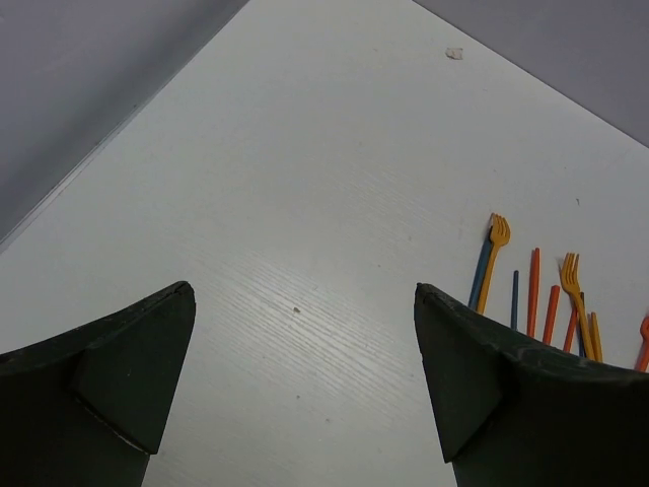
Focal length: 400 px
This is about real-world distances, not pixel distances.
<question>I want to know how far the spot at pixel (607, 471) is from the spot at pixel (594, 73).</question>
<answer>~26.3 inches.</answer>
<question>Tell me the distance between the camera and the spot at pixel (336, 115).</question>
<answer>~18.8 inches.</answer>
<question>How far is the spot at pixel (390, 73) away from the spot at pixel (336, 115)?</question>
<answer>~4.4 inches.</answer>
